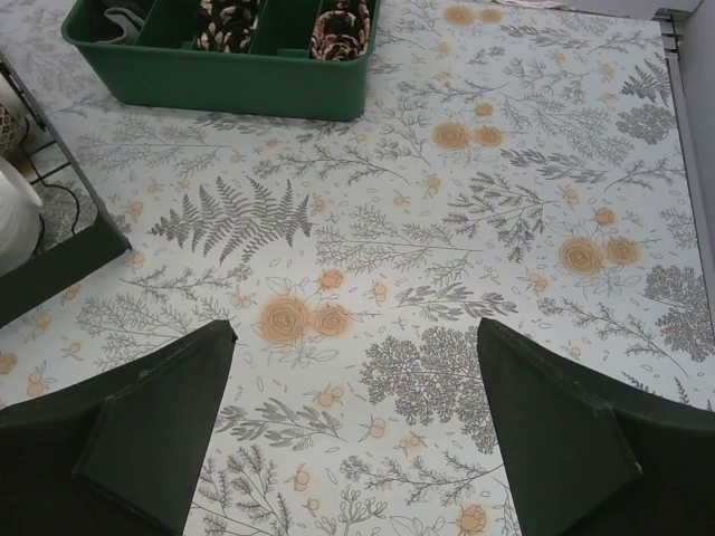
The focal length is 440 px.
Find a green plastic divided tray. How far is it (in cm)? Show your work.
Position in the image: (158, 72)
Endpoints: (87, 60), (368, 60)
Apparent span = 368 - 87 = 281 px
Real span ≈ 28.0 cm
Depth = focal length * real span / apparent span = 440 * 28.0 / 281 = 43.8 cm
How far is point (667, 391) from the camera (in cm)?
35.6
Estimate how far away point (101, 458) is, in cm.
7.4
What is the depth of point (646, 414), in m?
0.069
